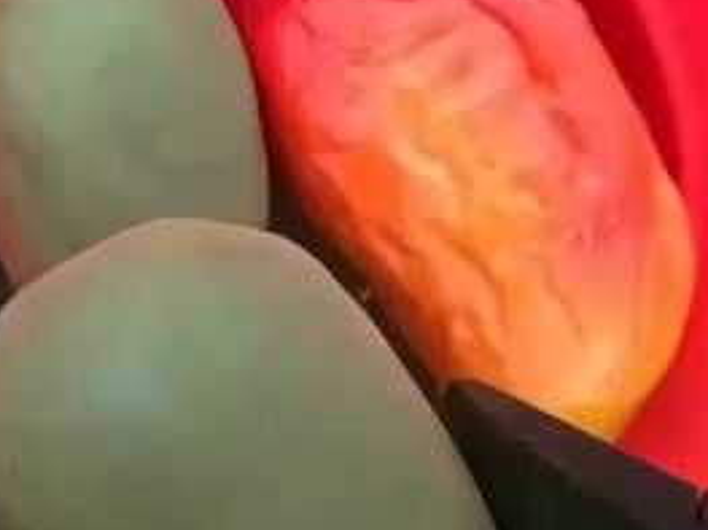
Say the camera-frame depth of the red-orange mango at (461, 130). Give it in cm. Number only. 14
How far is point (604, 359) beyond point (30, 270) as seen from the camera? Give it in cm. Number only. 2
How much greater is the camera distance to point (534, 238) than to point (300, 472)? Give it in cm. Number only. 6
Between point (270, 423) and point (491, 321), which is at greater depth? point (491, 321)
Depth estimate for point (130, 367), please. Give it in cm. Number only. 8
